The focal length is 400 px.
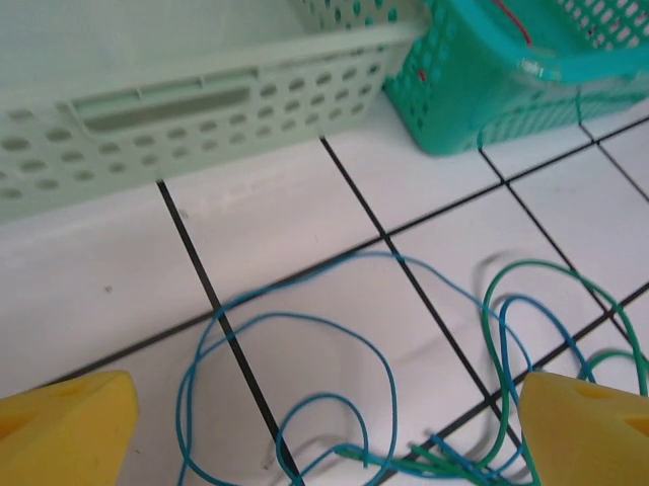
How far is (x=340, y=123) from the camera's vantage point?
242mm

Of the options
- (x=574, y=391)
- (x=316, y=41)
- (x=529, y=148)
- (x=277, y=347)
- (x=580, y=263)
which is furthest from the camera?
(x=529, y=148)

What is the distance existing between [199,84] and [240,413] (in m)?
0.14

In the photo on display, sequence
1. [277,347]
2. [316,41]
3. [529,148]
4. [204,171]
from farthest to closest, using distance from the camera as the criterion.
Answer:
[529,148] → [204,171] → [277,347] → [316,41]

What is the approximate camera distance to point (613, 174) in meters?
0.29

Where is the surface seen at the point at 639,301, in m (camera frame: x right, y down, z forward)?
(0.194, 0.034, 0.243)

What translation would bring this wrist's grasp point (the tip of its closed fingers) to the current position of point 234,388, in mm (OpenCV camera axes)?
(-41, 30, 85)

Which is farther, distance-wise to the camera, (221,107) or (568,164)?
(568,164)

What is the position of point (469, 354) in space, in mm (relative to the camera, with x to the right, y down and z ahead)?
(76, 57, 207)

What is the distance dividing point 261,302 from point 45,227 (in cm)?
11.1

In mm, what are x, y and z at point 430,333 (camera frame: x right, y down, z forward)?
(56, 46, 208)

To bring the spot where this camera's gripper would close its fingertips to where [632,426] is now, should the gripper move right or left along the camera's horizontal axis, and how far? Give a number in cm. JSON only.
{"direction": "right", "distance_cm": 5.2}

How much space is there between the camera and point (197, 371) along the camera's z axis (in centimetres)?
17.9

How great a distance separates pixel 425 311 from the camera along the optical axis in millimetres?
213

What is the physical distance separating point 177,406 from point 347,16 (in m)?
0.23

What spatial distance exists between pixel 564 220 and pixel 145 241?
25.4 cm

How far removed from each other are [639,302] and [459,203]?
124 millimetres

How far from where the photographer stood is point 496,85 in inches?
7.25

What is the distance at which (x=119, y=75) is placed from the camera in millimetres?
139

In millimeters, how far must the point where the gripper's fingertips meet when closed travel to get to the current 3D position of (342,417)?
99

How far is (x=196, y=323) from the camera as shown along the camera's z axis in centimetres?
18.8

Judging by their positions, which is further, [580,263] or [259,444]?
[580,263]

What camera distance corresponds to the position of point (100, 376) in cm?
8.6

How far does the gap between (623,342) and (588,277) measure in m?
0.04

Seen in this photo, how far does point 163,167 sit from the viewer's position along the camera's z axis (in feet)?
0.67

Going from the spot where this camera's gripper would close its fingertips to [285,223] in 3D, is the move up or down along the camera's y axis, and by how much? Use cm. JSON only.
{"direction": "up", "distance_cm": 4.6}

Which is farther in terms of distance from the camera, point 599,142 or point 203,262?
point 599,142
